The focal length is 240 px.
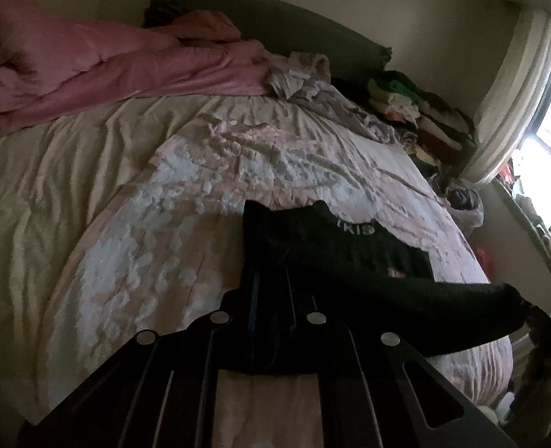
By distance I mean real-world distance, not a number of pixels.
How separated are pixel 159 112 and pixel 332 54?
1689 millimetres

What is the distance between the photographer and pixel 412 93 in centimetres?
144.5

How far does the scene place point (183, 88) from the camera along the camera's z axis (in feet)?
2.057

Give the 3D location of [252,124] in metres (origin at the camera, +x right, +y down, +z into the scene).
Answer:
(-0.064, -0.280, 0.626)

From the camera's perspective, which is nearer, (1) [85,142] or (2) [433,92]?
(1) [85,142]

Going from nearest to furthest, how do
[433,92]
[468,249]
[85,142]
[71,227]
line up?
[71,227] → [85,142] → [468,249] → [433,92]

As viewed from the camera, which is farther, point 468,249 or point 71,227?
point 468,249

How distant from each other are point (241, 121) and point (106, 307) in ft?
1.855

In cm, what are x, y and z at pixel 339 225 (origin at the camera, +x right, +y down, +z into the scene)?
(10.8, 0.4, 39.5)

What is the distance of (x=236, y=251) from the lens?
298 millimetres

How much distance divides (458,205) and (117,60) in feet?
6.619

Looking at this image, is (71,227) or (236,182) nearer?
(71,227)

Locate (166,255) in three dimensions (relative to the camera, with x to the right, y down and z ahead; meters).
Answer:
(-0.128, 0.038, 0.257)

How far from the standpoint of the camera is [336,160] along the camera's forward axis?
2.010 ft

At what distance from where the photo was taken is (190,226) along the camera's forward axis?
29.5 cm

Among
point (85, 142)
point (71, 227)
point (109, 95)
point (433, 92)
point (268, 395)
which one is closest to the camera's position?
point (268, 395)

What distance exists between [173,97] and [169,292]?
0.629 meters

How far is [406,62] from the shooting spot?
65.64 inches

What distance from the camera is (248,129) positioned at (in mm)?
539

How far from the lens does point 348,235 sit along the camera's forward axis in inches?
15.34

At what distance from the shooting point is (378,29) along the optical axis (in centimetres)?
148.9

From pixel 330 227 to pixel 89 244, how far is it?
351 millimetres

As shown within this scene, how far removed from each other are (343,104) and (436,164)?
115.1 centimetres
